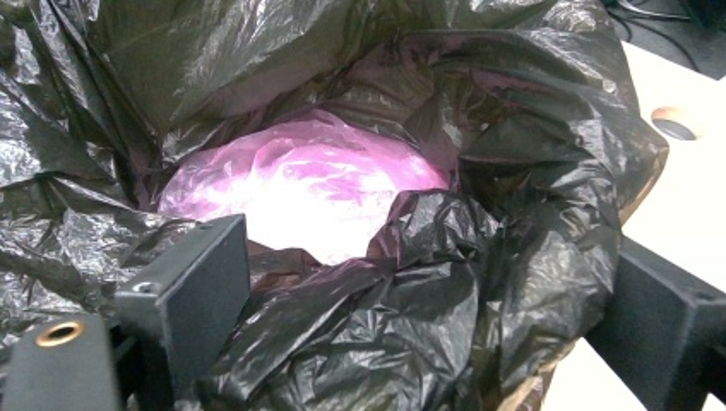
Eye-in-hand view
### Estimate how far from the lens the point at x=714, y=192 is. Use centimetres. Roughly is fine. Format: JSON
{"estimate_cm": 31}

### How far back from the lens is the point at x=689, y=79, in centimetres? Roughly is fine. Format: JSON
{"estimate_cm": 39}

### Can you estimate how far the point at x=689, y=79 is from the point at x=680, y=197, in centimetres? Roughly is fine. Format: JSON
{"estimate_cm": 17}

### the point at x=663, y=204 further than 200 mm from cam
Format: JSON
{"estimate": true}

